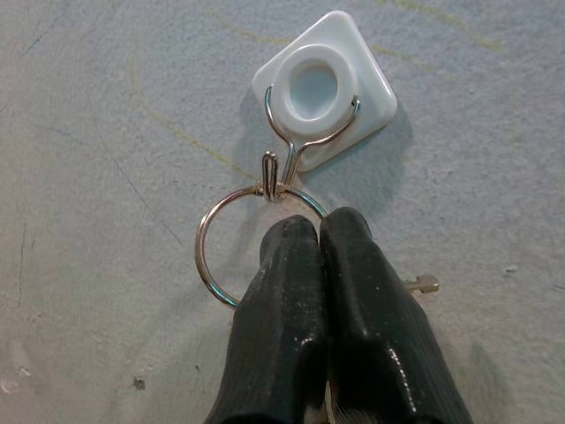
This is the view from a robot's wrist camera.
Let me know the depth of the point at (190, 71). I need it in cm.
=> About 15.3 centimeters.
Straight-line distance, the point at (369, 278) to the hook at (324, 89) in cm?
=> About 7.4 centimeters.
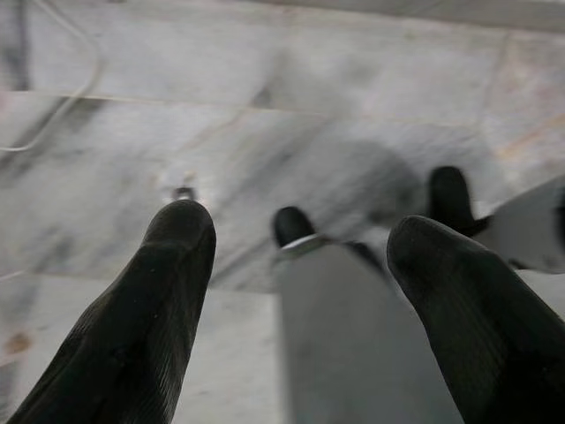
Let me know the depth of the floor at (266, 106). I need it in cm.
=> About 60.0 centimeters.
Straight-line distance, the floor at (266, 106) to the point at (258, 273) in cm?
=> About 28.2 centimeters.
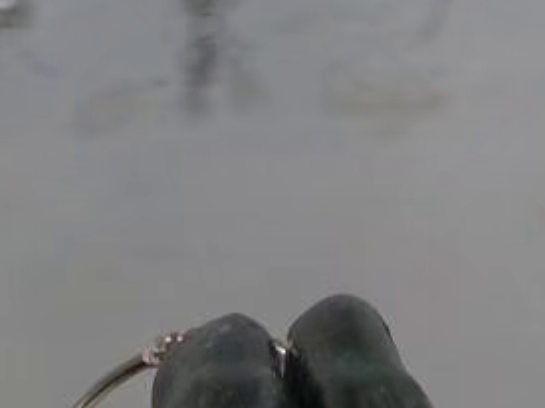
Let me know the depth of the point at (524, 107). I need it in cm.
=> About 85.2 centimeters.
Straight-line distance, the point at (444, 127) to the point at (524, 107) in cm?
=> About 8.0 centimeters.
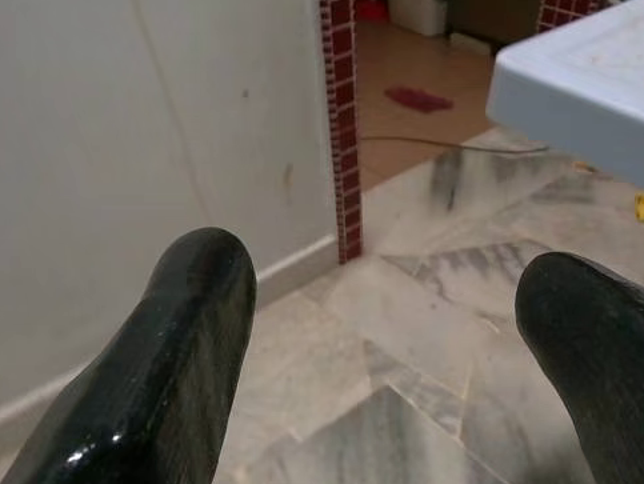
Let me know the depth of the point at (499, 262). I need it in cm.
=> About 125.0 centimeters.
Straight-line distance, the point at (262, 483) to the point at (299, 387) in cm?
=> About 19.0 centimeters.
